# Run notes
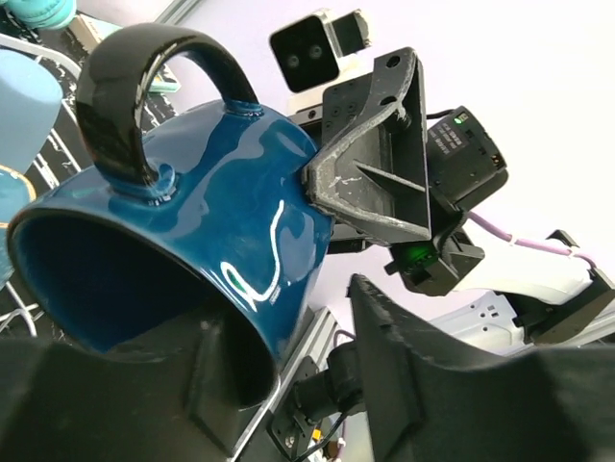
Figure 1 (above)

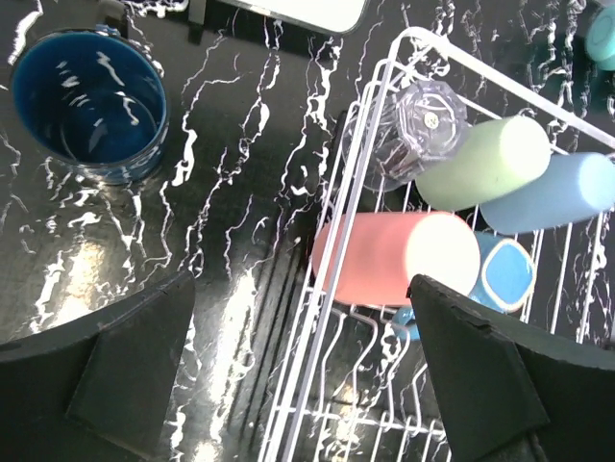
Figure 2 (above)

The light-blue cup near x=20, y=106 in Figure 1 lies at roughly twenty-nine centimetres from the camera.
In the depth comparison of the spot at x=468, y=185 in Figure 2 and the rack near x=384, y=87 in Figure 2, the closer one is the rack near x=384, y=87 in Figure 2.
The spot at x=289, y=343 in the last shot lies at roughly thirty-five centimetres from the camera.
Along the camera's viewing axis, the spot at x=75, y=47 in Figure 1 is sixty-one centimetres out.
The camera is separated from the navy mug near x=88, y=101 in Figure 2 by twenty-nine centimetres.
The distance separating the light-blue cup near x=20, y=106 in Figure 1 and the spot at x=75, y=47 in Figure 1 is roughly forty-one centimetres.
